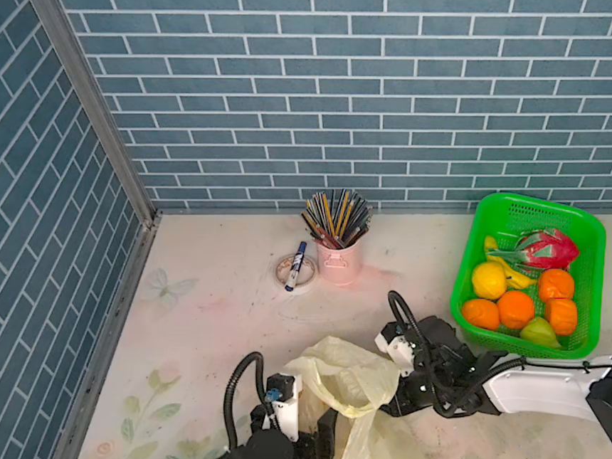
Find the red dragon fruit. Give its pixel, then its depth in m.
(542, 249), 1.068 m
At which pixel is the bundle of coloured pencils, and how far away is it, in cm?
(338, 220), 105.6 cm
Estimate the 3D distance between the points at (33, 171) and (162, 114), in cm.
28.5
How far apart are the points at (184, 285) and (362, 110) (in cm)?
52.0
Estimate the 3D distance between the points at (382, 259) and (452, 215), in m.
0.224
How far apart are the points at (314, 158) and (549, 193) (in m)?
0.558
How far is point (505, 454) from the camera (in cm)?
88.0
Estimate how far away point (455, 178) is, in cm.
119.5
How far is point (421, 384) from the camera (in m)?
0.796
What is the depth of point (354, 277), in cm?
110.2
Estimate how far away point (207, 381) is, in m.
0.969
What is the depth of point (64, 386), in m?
0.950
